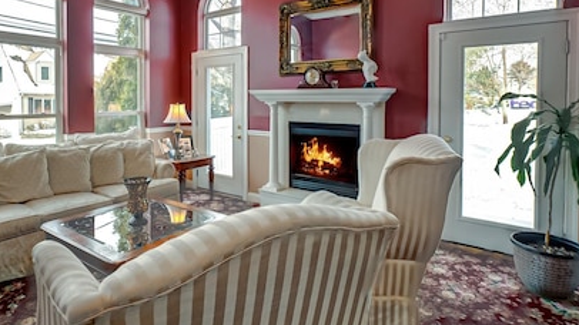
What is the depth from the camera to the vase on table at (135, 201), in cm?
266.8
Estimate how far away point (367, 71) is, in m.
3.840
